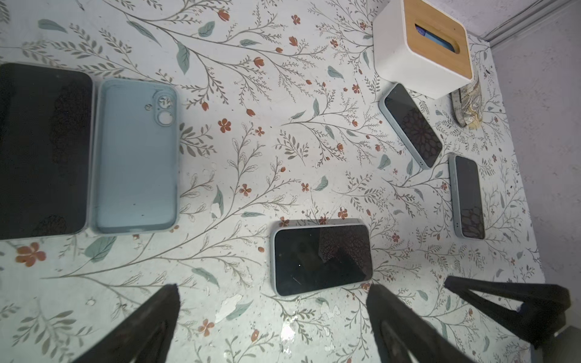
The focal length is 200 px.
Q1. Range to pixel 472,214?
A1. About 0.375 m

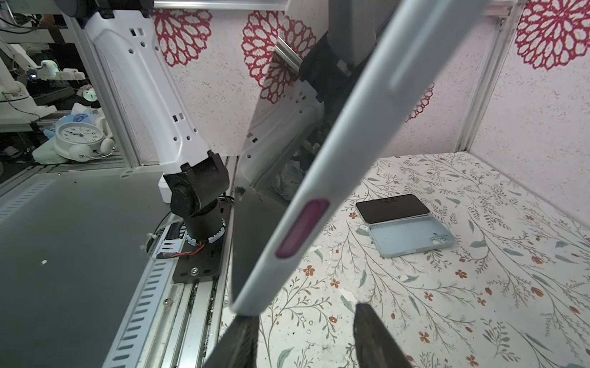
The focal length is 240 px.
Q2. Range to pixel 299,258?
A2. About 0.065 m

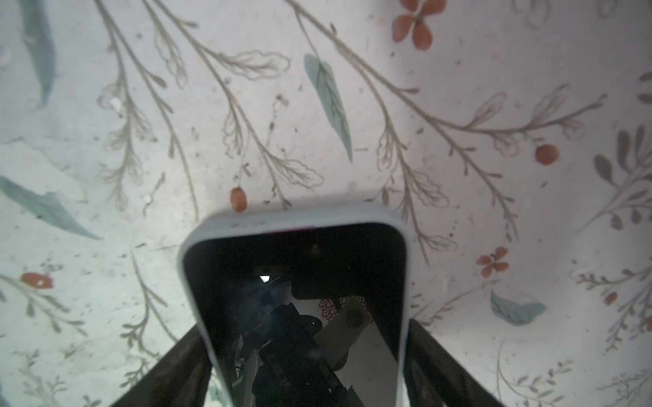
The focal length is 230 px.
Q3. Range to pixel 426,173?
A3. About 0.071 m

